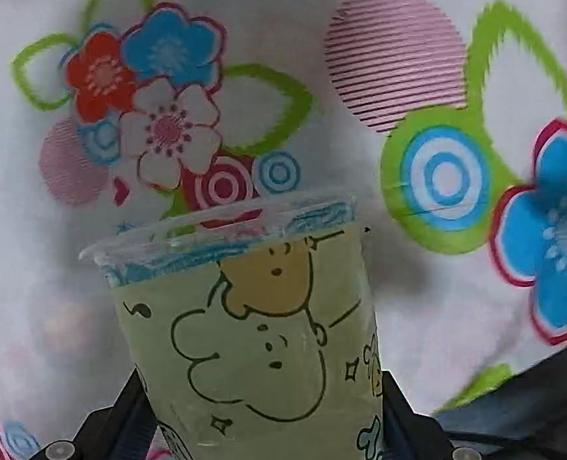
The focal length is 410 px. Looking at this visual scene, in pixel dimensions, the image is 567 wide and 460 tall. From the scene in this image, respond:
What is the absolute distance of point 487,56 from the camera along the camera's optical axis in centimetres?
13.8

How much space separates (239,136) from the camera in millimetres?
146

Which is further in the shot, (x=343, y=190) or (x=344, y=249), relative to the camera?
(x=343, y=190)

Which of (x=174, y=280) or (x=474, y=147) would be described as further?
(x=474, y=147)

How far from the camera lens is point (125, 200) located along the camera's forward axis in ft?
0.492

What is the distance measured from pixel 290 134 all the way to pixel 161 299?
0.088m

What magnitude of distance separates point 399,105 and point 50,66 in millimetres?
145

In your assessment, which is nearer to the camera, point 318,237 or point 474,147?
point 318,237

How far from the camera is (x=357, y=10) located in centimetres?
13.8

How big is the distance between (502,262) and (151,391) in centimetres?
13.7

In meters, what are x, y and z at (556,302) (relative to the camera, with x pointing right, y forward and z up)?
(0.122, 0.147, -0.028)

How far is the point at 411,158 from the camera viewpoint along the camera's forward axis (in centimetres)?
14.4

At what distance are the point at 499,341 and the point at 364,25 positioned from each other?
5.47 inches

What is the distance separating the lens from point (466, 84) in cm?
14.0

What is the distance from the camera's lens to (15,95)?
0.146 m

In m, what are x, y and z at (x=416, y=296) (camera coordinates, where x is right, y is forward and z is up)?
(0.052, 0.150, -0.025)

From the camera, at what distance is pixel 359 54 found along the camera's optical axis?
0.140m
